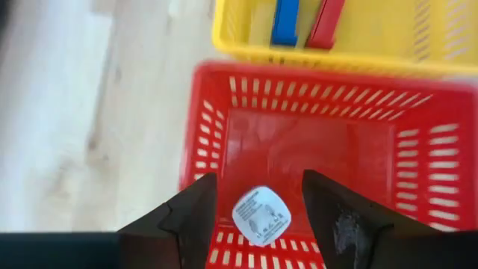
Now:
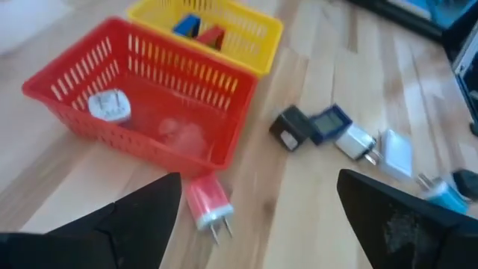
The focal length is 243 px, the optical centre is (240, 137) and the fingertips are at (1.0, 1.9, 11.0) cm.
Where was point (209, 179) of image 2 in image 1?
out of view
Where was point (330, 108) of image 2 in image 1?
out of view
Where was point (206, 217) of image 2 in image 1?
out of view
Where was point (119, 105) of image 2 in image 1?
[274, 212]
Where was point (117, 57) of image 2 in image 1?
[220, 105]
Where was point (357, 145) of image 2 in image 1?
out of view
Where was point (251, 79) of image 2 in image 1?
[467, 93]
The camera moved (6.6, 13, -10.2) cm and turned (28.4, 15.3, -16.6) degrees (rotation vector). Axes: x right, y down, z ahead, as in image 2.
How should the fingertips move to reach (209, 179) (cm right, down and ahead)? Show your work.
Match in image 1: out of view, so can't triangulate
Depth ≈ 19.9 cm
Right of the camera = (x − centre x) × depth ÷ focal length = (209 − 240) × 19.9 ÷ 243 = -2.5 cm
Down from the camera = (y − centre y) × depth ÷ focal length = (179 − 137) × 19.9 ÷ 243 = 3.4 cm
Offset = (right, down, depth) − fingertips = (-2.5, 3.4, 19.9) − (1.0, 1.9, 11.0) = (-3.5, 1.5, 8.9) cm
Would the fingertips close on that exact spot? no
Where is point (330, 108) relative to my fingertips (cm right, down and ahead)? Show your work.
Match in image 1: out of view, so can't triangulate
Depth ≈ 31.9 cm
Right of the camera = (x − centre x) × depth ÷ focal length = (330 − 240) × 31.9 ÷ 243 = 11.8 cm
Down from the camera = (y − centre y) × depth ÷ focal length = (108 − 137) × 31.9 ÷ 243 = -3.8 cm
Offset = (right, down, depth) − fingertips = (11.8, -3.8, 31.9) − (1.0, 1.9, 11.0) = (10.8, -5.7, 20.9) cm
Would the fingertips close on that exact spot? no
